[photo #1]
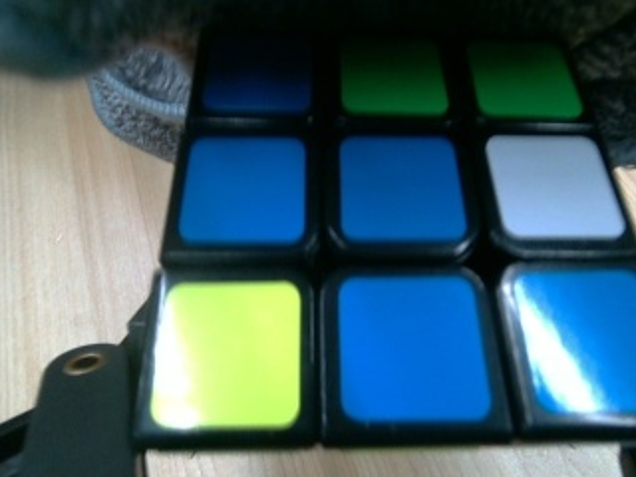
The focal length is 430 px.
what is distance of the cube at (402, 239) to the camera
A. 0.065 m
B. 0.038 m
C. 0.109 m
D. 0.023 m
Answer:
A
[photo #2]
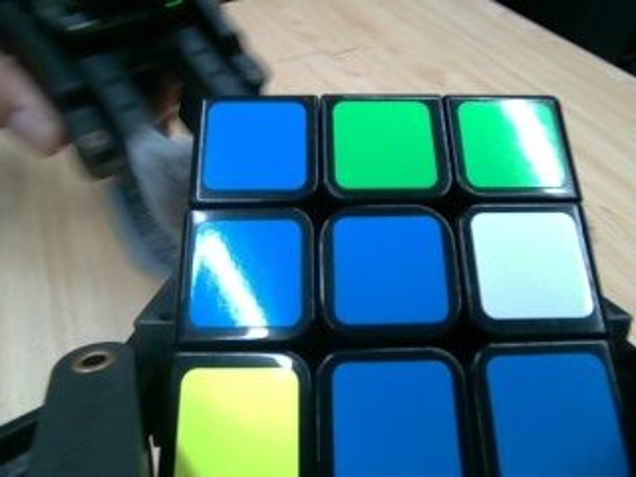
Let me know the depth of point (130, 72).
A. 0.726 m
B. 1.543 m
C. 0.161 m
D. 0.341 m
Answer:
C
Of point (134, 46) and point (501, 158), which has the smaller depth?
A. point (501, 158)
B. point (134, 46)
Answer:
A
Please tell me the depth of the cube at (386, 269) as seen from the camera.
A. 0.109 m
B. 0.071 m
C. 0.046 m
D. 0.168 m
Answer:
B
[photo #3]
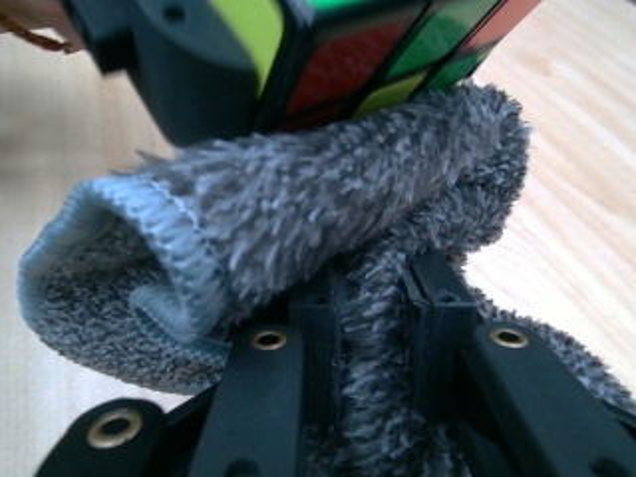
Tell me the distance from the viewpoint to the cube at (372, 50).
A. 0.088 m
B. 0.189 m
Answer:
A
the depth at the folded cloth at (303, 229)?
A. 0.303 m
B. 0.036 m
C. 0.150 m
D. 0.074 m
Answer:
D
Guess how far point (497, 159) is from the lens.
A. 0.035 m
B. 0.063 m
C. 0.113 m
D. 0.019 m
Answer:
C
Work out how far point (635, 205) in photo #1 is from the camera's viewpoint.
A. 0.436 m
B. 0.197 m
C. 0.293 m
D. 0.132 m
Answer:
B
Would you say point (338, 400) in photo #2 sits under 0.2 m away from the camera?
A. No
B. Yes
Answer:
B
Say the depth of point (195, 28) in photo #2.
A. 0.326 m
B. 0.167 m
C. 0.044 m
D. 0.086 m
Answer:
B
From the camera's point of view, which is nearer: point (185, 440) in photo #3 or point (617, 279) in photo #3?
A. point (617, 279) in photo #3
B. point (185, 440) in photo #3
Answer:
B
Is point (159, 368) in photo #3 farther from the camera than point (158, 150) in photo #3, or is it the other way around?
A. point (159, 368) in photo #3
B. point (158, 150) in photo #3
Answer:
B
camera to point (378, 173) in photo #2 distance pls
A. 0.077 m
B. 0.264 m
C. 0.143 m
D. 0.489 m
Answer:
A
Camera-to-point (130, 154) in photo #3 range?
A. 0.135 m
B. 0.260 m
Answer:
B
